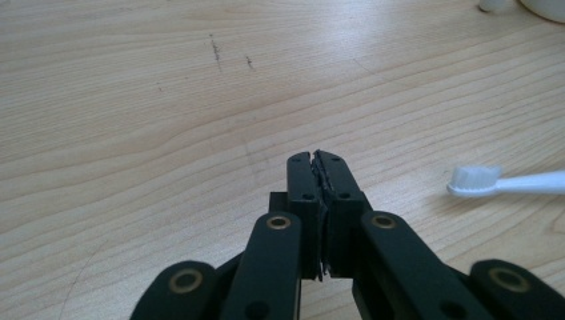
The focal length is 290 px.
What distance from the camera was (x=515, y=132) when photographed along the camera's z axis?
0.588 ft

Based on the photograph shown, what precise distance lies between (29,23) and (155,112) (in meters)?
0.139

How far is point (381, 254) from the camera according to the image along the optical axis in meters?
0.061

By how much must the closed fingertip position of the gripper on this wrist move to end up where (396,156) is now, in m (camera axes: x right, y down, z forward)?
(0.057, -0.008, 0.056)

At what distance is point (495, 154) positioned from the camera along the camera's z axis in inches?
6.74

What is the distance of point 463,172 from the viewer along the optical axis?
0.161 m

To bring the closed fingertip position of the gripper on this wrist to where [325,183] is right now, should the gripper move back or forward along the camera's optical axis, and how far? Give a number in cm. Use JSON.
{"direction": "back", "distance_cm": 2.6}

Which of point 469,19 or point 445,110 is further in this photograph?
point 469,19

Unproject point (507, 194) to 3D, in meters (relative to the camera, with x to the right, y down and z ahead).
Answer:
(0.125, 0.019, 0.158)

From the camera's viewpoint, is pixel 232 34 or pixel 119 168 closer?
pixel 119 168

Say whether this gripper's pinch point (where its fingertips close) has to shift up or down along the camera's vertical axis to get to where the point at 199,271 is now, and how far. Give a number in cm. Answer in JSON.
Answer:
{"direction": "down", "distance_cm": 1.6}

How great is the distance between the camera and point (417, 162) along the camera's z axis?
0.167 meters

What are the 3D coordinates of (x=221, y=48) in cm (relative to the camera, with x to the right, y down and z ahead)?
(-4.3, -8.1, 20.9)

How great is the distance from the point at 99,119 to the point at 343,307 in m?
0.172

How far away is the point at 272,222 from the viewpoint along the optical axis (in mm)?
75

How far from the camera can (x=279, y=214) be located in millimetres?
76

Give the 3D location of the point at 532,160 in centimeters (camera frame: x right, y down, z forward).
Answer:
(14.9, 0.1, 16.9)

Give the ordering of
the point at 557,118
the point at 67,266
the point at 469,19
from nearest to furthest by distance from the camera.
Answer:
the point at 67,266
the point at 557,118
the point at 469,19

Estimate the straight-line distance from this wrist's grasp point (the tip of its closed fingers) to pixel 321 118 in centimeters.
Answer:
7.7

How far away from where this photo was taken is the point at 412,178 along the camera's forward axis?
0.161 metres

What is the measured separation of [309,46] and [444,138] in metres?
0.112

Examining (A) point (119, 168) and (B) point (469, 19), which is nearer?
(A) point (119, 168)

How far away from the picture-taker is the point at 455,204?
154 mm

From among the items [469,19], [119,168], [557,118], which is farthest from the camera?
[469,19]

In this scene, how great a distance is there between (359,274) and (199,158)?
11.5 centimetres

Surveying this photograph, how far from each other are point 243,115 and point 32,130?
125 mm

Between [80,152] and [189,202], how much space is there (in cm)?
7.3
